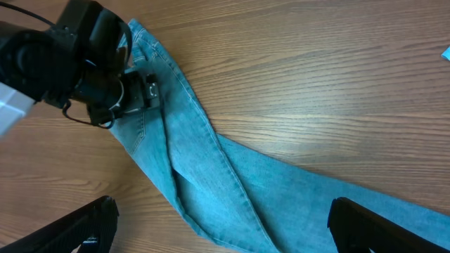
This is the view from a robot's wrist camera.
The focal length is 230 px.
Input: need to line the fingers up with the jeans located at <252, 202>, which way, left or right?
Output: Right.
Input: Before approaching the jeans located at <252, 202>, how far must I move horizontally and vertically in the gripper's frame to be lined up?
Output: 0.055 m right, 0.250 m down.
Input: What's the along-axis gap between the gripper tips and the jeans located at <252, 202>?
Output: Roughly 0.270 m.
